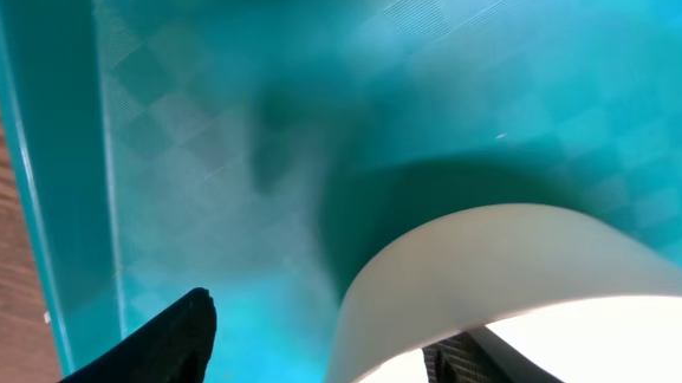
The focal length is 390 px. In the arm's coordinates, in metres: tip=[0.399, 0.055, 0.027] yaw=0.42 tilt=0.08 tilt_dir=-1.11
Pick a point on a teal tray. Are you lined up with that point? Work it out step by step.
Teal tray: at (266, 106)
Spot straight below the gripper: (316, 232)
Error right in the picture ≈ -0.013 m
Error up in the picture ≈ 0.041 m
Picture right, in the arm's axes = (cos(yaw), sin(yaw)) = (cos(0.42), sin(0.42)) = (0.913, 0.408)
Picture up, in the arm's axes = (-sin(yaw), cos(yaw)) = (-0.408, 0.913)
Move = error right × picture right + error up × picture up = -0.013 × (0.913, 0.408) + 0.041 × (-0.408, 0.913) = (-0.029, 0.032) m
Goal = tip + move = (0.399, 0.055) + (-0.029, 0.032) = (0.370, 0.087) m
Length of the move = √((-0.029)² + 0.032²) = 0.043 m
Lined up (within 0.02 m)? 0.043 ≥ 0.02, so no
